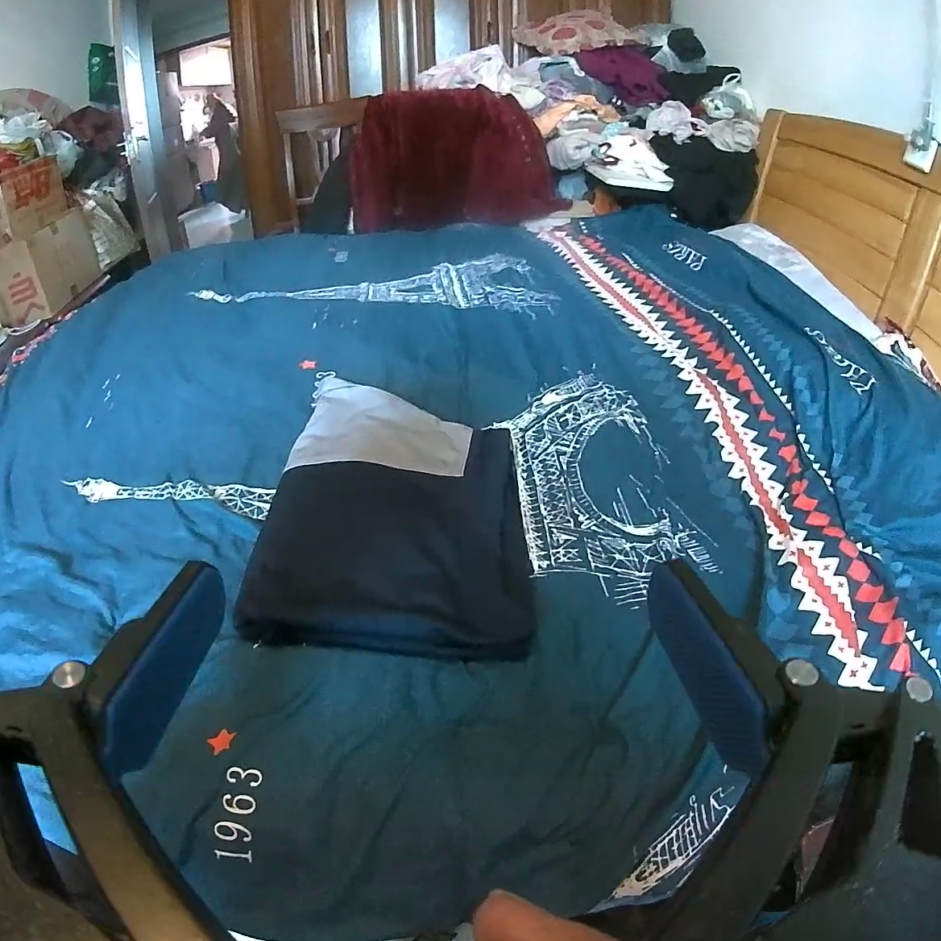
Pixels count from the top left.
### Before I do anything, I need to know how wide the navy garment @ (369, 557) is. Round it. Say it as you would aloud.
twenty-six centimetres

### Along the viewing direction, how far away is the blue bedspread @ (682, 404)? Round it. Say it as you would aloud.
sixty-one centimetres

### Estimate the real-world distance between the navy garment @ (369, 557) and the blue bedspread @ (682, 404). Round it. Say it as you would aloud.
forty-six centimetres

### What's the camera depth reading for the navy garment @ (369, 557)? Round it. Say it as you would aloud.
forty-three centimetres

